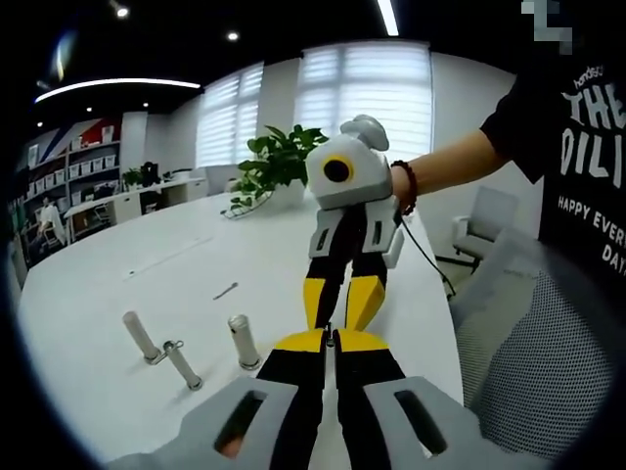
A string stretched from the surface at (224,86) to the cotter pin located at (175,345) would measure 177 inches.
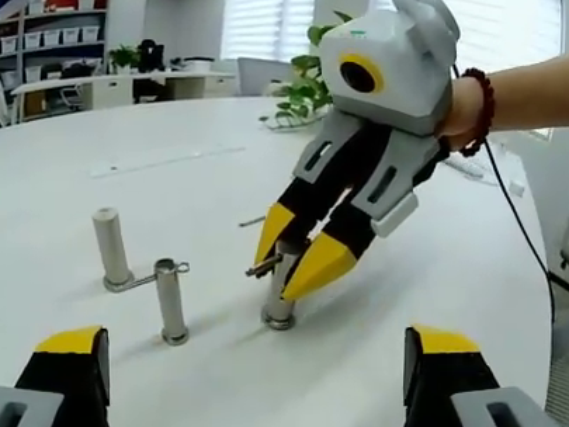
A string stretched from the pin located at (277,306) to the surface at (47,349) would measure 6 inches.
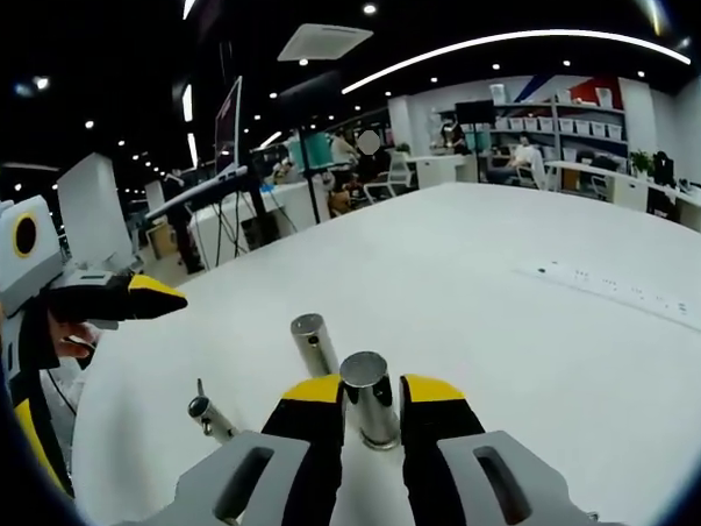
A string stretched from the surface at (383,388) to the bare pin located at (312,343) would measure 2 inches.
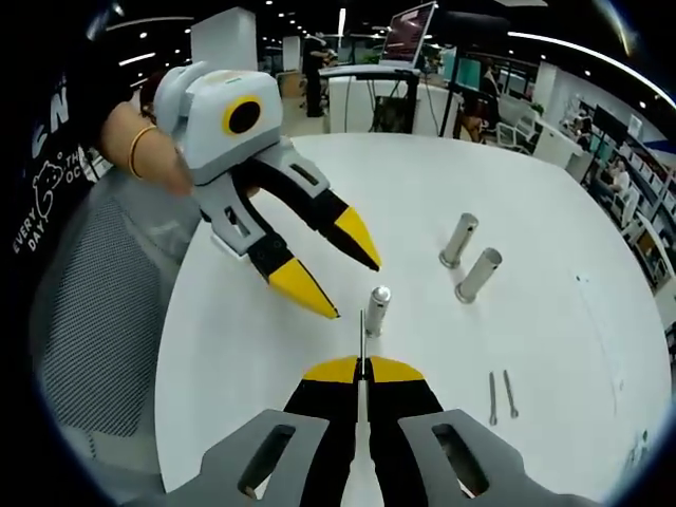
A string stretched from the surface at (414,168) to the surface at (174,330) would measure 17 inches.
